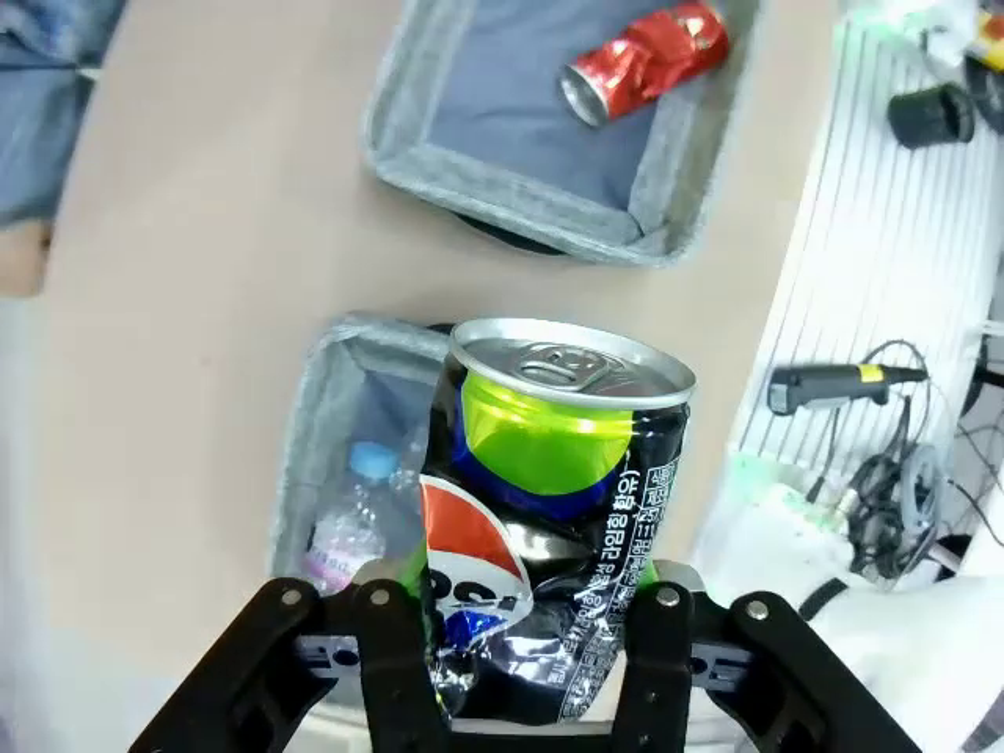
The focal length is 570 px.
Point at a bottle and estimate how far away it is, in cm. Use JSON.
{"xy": [347, 537], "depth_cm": 43.0}
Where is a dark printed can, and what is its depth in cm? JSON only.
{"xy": [559, 422], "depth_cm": 10.4}
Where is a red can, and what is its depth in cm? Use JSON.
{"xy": [678, 43], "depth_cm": 38.4}
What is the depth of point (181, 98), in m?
0.351
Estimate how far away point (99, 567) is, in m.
0.400
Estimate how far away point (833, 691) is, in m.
0.080
